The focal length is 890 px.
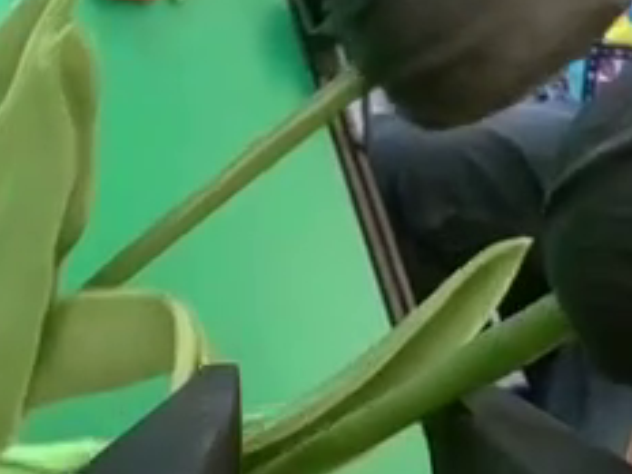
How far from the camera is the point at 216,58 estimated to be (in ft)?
1.773

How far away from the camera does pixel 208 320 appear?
442mm

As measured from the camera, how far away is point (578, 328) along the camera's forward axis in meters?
0.088

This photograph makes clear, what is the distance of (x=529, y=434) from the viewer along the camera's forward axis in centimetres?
8.6

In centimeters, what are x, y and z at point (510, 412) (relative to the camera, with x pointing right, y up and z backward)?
(2.0, -1.8, -9.2)

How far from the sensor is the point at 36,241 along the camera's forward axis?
13.2 centimetres

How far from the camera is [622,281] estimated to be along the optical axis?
0.273ft

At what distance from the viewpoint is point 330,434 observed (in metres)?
0.105

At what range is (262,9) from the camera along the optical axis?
590 millimetres

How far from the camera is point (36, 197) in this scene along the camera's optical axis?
0.130 meters

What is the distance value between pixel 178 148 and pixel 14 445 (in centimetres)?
19.6

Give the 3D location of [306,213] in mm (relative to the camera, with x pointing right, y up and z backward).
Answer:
(-7, 13, -519)

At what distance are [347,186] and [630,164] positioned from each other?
18.45 inches

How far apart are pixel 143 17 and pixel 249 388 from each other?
0.767 feet

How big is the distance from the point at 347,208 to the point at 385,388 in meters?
0.438

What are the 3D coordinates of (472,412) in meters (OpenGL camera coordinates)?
(0.016, -0.018, -0.093)
